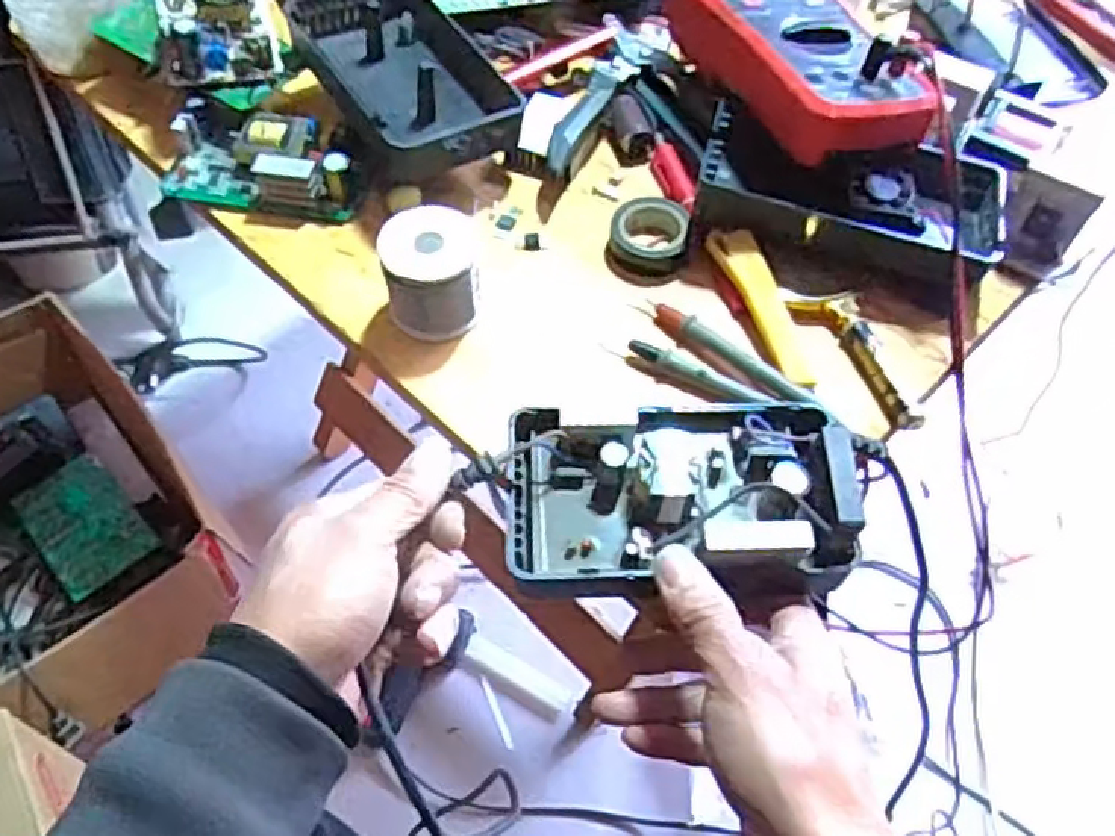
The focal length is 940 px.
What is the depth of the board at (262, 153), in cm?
58.1
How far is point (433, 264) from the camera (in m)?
0.490
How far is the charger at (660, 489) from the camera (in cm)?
43.4
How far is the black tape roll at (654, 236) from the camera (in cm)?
55.7
